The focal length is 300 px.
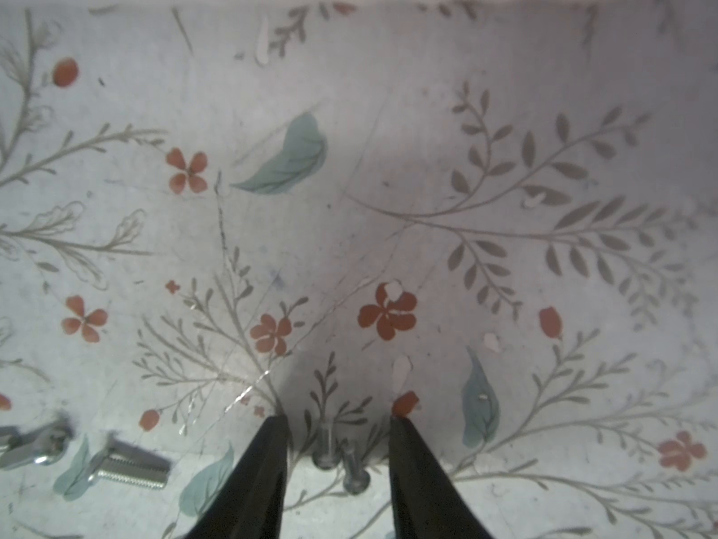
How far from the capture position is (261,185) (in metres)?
0.08

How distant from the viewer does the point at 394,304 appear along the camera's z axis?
0.304 ft

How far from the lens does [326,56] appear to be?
0.08 metres

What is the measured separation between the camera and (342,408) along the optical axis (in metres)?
0.10

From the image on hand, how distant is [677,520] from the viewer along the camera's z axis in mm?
114

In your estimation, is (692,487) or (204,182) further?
(692,487)

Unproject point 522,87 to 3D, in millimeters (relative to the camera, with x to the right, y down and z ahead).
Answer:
(43, -45, 83)

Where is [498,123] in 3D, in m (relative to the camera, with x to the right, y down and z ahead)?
(0.037, -0.037, 0.084)

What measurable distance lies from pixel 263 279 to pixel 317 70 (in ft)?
0.18

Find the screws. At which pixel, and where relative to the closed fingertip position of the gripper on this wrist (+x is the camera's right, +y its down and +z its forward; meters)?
[40,448], offset (-0.094, 0.004, -0.008)

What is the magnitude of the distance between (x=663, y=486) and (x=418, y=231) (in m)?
0.12

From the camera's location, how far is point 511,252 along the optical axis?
91 mm

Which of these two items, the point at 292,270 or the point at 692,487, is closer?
the point at 292,270

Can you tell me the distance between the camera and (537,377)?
0.10 m

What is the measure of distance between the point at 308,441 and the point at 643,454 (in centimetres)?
11.0

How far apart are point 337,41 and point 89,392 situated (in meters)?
0.13

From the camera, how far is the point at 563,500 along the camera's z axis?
4.34 inches

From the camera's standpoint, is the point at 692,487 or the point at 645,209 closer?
the point at 645,209
